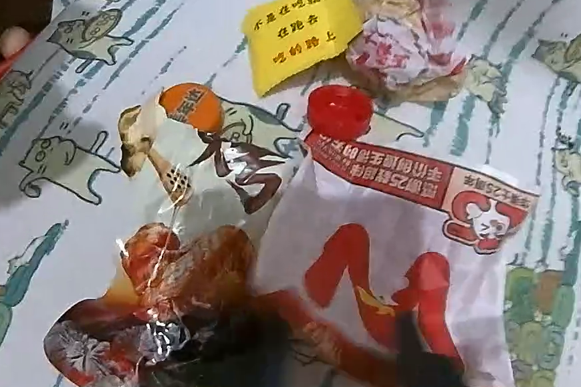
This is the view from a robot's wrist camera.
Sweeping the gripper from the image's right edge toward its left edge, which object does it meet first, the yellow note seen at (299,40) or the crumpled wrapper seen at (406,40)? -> the crumpled wrapper
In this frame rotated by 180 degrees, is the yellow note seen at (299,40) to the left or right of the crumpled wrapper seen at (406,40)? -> right
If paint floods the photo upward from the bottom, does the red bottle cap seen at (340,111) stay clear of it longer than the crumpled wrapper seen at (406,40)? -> no
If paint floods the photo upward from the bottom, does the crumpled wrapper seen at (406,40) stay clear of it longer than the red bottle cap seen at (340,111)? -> yes
